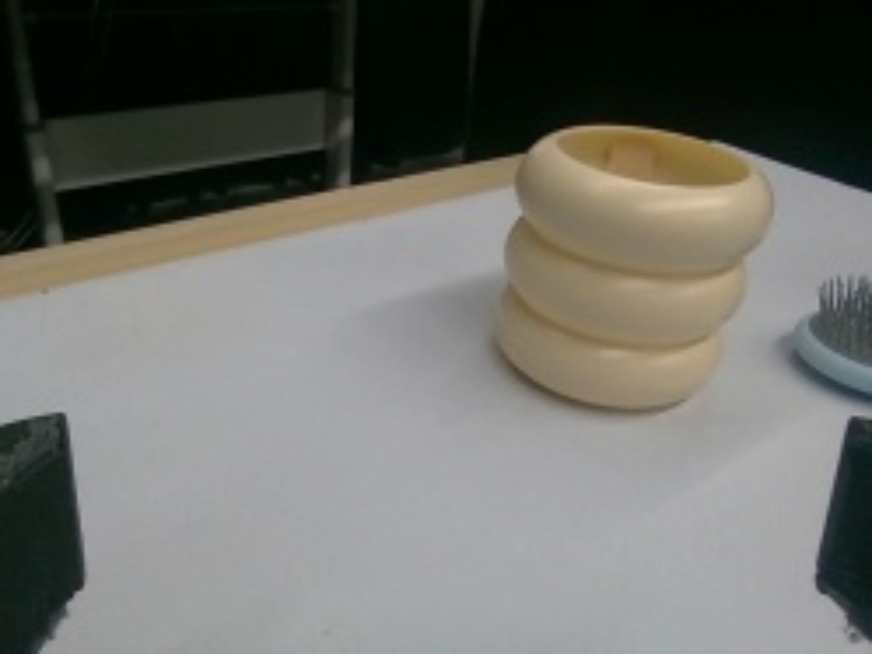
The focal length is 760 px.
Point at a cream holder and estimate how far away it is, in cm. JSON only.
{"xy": [646, 204], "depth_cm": 27.7}
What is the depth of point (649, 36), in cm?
141.4
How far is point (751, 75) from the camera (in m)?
1.300
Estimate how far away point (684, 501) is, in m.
0.287
